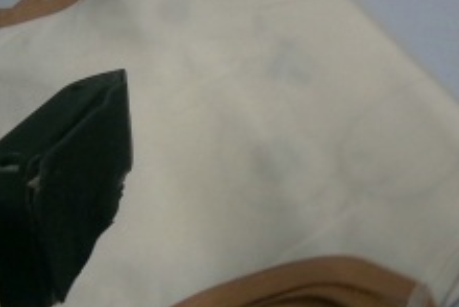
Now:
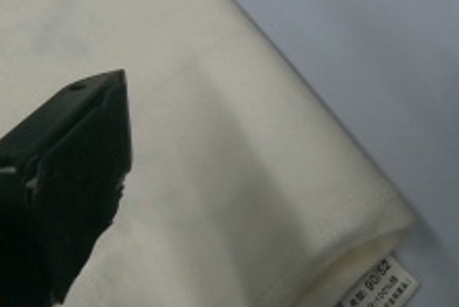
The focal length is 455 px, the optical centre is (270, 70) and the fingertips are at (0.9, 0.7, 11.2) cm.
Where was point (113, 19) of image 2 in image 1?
[325, 59]
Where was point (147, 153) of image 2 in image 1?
[366, 151]
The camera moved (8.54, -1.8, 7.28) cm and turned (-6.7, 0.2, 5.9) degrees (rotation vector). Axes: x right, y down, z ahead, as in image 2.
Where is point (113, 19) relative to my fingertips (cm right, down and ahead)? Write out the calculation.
In image 1: (325, 59)
Lens distortion: small
Corrected for the turn = (325, 59) rotated by (6.7, -0.2, -5.9) degrees = (320, 0)
Parallax in x = 320 - 113 = 207 px
Pixels from centre = 320 - 270 = 50 px
Depth = (focal length * move right - pixels from centre * move ahead) / parallax = (455 * 8.54 - 50 * 7.28) / 207 = (3885.7 - 364) / 207 = 3521.7 / 207 = 17.0 cm
Right of the camera = (x - centre x) * depth / focal length = (113 - 270) * 17.0 / 455 = -5.9 cm
Down from the camera = (y - centre y) * depth / focal length = (19 - 70) * 17.0 / 455 = -1.9 cm
Offset = (right, down, depth) - fingertips = (-5.9, -1.9, 17.0) - (0.9, 0.7, 11.2) = (-6.8, -2.6, 5.8) cm
Between the fingers? no
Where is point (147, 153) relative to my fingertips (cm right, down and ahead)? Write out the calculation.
In image 1: (366, 151)
Lens distortion: small
Corrected for the turn = (366, 151) rotated by (6.7, -0.2, -5.9) degrees = (368, 87)
Parallax in x = 368 - 147 = 221 px
Pixels from centre = 368 - 270 = 98 px
Depth = (focal length * move right - pixels from centre * move ahead) / parallax = (455 * 8.54 - 98 * 7.28) / 221 = (3885.7 - 713.44) / 221 = 3172.26 / 221 = 14.4 cm
Right of the camera = (x - centre x) * depth / focal length = (147 - 270) * 14.4 / 455 = -3.9 cm
Down from the camera = (y - centre y) * depth / focal length = (153 - 70) * 14.4 / 455 = 2.6 cm
Offset = (right, down, depth) - fingertips = (-3.9, 2.6, 14.4) - (0.9, 0.7, 11.2) = (-4.8, 1.9, 3.2) cm
Between the fingers? no
